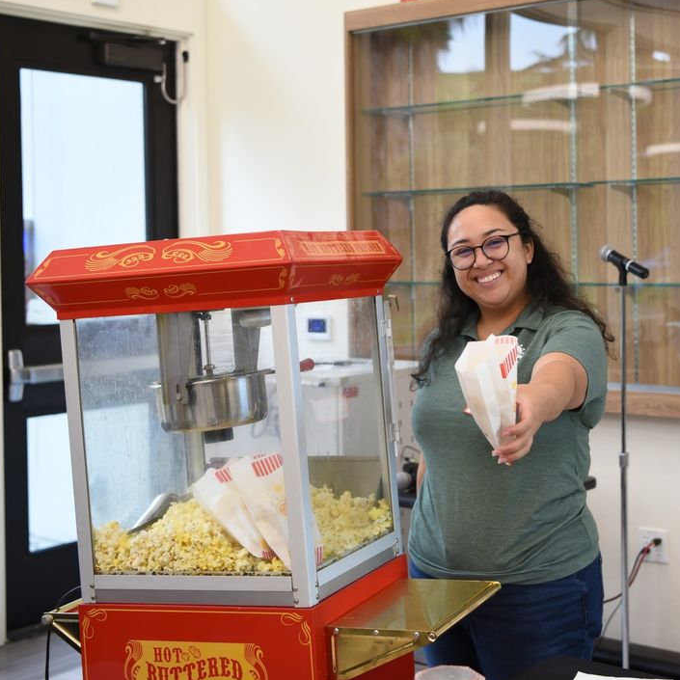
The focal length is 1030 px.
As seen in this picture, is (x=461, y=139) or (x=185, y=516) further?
(x=461, y=139)

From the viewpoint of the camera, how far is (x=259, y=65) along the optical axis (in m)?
4.17

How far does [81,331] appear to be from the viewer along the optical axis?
156cm

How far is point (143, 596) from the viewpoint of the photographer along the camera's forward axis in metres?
1.53

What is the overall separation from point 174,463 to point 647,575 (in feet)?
7.12

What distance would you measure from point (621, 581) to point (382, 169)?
1.69 m

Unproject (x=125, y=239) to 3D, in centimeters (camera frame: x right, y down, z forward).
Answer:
(-90, -42, 430)

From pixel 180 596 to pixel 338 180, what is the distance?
264cm

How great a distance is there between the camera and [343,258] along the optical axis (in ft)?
5.07

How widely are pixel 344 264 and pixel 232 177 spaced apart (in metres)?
2.85

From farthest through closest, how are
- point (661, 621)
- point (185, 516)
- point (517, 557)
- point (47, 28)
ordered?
point (47, 28) → point (661, 621) → point (517, 557) → point (185, 516)

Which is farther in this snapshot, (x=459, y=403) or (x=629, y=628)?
(x=629, y=628)

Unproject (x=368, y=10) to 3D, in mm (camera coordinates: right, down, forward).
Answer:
(102, -1158, 3608)

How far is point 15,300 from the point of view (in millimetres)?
3868

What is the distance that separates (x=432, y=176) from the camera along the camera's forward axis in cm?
371

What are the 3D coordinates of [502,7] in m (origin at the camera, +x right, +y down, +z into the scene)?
(0.52, -1.08, 3.33)

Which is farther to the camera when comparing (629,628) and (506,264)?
(629,628)

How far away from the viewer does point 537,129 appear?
347cm

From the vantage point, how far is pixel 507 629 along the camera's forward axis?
185 centimetres

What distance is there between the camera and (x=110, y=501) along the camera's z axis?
1.56 m

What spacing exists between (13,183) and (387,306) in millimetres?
2518

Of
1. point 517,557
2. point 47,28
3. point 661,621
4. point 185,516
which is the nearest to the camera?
point 185,516

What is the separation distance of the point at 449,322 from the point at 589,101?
163 cm
